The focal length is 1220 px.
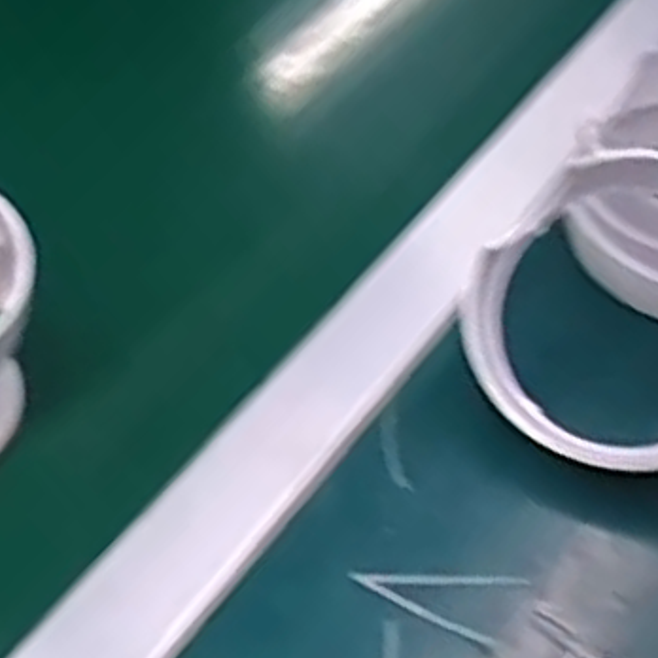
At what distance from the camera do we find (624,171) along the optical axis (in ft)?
1.538

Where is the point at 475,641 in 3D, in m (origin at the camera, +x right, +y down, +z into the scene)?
(0.049, 0.104, 0.410)

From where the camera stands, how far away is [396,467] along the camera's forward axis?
0.454 metres

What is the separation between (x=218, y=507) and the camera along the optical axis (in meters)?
0.466

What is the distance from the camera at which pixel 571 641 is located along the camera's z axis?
413mm

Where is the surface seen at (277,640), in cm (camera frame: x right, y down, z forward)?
(-1.7, 10.2, 40.2)

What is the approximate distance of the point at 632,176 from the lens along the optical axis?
47.1 cm

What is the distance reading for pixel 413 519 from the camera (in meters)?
0.441

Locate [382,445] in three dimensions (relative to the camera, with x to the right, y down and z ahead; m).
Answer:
(0.020, 0.044, 0.460)

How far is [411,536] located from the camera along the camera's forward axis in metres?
0.435

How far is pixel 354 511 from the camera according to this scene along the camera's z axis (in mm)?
439

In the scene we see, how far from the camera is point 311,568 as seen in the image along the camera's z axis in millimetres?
422
